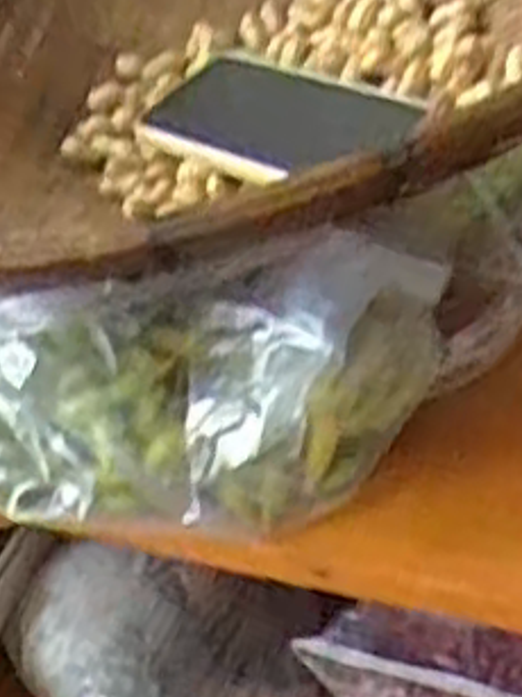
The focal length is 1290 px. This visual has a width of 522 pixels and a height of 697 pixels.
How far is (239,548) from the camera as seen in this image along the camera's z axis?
22.15 inches

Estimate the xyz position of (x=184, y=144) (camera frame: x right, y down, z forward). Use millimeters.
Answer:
(-39, -107, 699)

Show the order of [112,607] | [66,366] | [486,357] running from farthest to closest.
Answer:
[112,607] > [486,357] > [66,366]

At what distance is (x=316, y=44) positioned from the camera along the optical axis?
0.784 meters

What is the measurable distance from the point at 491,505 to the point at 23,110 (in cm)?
38.5

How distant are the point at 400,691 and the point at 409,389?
0.771 ft

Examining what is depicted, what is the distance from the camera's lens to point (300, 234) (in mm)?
584

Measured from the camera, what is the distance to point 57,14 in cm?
87.4

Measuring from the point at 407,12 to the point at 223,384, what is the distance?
32.4 cm

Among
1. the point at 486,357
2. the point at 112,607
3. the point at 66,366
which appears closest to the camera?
the point at 66,366

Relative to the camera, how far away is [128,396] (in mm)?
569

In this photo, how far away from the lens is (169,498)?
0.555 metres

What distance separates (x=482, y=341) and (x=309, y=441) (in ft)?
0.391

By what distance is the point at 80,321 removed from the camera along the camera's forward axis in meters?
0.566

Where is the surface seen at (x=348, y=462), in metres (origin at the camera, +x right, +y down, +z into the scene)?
(0.040, 0.052, 0.583)

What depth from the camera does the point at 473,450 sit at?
23.50 inches

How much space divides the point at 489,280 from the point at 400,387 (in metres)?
0.093

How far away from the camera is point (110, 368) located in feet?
1.871

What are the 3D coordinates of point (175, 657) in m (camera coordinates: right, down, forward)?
(-0.054, 0.195, 0.810)

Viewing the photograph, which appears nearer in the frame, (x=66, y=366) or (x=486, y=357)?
(x=66, y=366)

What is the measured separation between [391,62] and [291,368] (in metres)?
0.274

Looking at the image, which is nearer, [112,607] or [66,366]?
[66,366]
